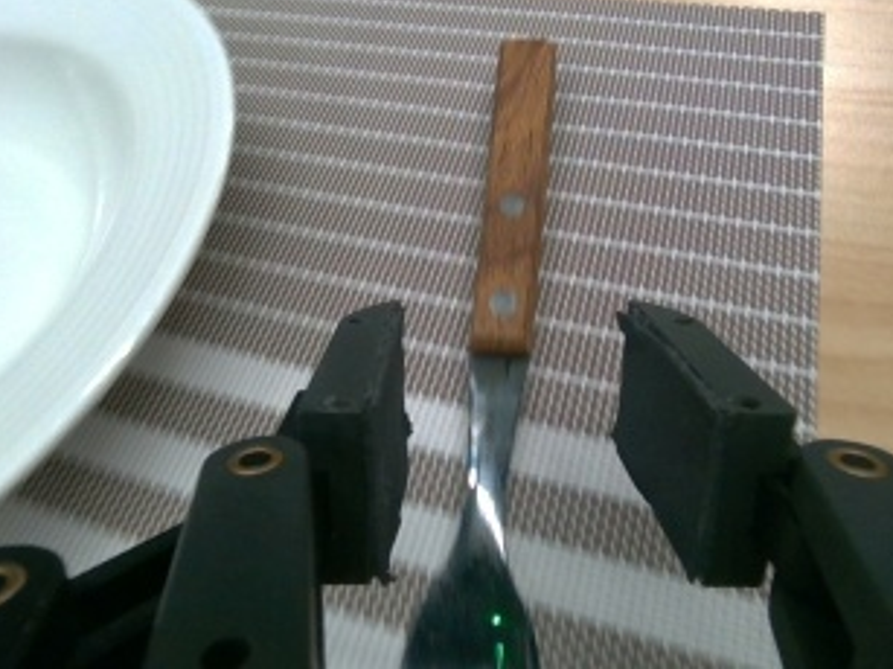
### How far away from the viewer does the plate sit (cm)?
~18.6cm

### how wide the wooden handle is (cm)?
~1.4cm

